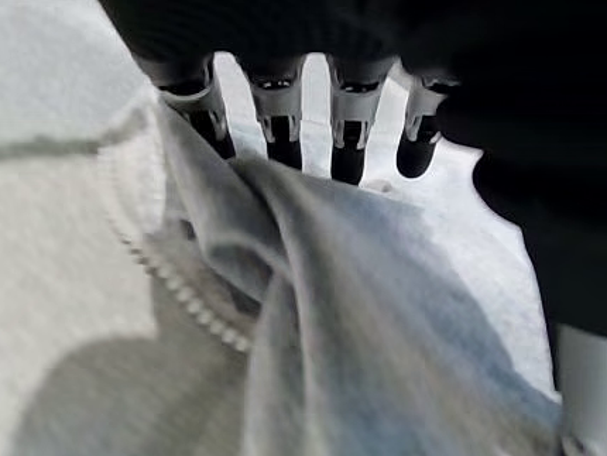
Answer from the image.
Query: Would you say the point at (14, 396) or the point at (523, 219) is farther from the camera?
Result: the point at (14, 396)
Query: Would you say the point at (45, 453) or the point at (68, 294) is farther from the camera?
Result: the point at (68, 294)
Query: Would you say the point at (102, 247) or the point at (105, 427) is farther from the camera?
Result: the point at (102, 247)
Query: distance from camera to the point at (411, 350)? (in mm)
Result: 99 mm
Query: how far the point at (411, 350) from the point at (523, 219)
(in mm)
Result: 48 mm
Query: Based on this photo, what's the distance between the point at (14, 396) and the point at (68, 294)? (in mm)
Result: 25 mm
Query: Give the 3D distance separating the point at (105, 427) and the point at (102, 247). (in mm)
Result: 46 mm
